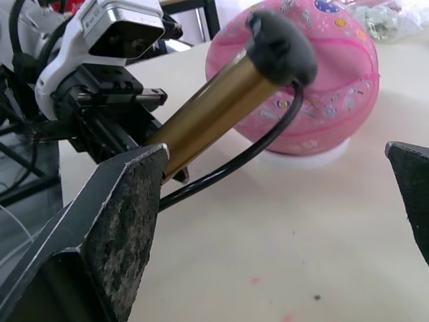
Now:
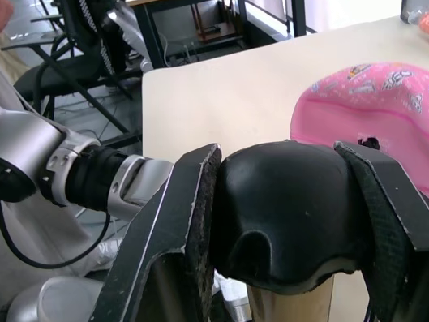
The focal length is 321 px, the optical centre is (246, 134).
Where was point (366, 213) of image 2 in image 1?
on the gripper
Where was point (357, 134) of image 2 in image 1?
hidden
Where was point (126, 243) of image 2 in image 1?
on the gripper
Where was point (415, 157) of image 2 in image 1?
hidden
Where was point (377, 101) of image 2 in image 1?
hidden
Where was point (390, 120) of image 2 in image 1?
hidden
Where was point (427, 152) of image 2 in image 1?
[323, 56]
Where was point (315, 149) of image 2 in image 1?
moved
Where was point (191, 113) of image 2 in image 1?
hidden
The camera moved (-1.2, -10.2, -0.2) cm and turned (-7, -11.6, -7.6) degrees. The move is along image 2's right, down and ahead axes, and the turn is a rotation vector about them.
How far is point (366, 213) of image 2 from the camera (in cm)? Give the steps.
In image 1: it moves with the camera, so can't triangulate
Depth by eye ≈ 7.2 cm
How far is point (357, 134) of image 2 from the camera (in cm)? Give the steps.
In image 1: hidden, so can't triangulate
Depth by eye ≈ 30.1 cm
